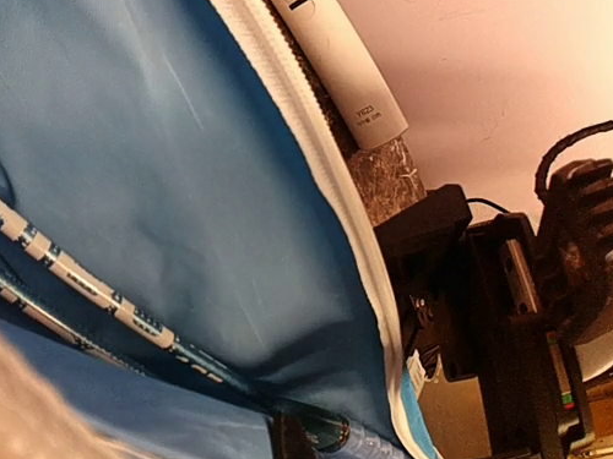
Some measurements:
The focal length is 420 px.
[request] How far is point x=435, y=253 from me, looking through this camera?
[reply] around 0.181 m
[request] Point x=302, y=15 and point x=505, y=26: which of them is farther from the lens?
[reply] point x=505, y=26
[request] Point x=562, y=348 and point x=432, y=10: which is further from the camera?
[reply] point x=432, y=10
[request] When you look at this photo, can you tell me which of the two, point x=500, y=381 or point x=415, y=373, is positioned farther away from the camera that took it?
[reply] point x=415, y=373
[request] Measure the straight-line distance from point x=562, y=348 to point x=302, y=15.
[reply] around 0.399 m
